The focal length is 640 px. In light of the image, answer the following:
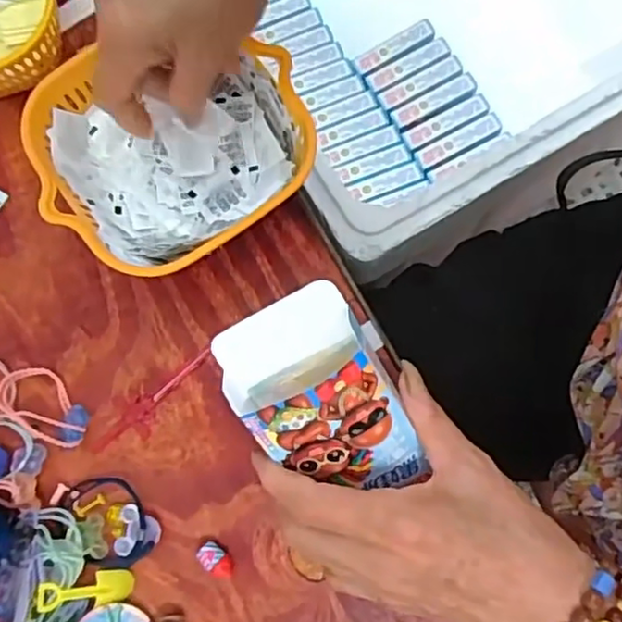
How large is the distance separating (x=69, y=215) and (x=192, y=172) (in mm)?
72

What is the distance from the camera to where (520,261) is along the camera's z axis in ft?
1.638

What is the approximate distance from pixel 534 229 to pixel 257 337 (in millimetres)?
295

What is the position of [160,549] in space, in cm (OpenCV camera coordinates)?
(-8.4, 13.4, 36.4)

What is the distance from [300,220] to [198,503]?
17.7 centimetres

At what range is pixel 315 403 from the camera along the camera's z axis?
282 mm

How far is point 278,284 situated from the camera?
38.7cm

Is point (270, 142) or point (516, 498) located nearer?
point (516, 498)

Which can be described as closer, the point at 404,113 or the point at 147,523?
the point at 147,523

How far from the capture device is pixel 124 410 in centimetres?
38.0

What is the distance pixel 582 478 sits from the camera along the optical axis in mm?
393

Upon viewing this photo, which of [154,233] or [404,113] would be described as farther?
[404,113]

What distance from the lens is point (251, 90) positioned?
1.229ft

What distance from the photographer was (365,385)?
0.286 m

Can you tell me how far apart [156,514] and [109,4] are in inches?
10.37

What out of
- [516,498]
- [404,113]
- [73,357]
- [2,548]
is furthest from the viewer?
[404,113]

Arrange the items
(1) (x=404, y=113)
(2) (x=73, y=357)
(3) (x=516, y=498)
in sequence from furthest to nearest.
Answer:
(1) (x=404, y=113)
(2) (x=73, y=357)
(3) (x=516, y=498)

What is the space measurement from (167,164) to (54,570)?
23.1 cm

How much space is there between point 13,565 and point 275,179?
0.242 m

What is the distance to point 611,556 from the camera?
39.3 centimetres

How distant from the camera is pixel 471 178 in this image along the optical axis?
0.478 metres

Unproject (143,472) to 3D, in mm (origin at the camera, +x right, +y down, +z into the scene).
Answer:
(-96, 93, 372)

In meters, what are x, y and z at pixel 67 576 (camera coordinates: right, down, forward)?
(-0.129, 0.141, 0.346)
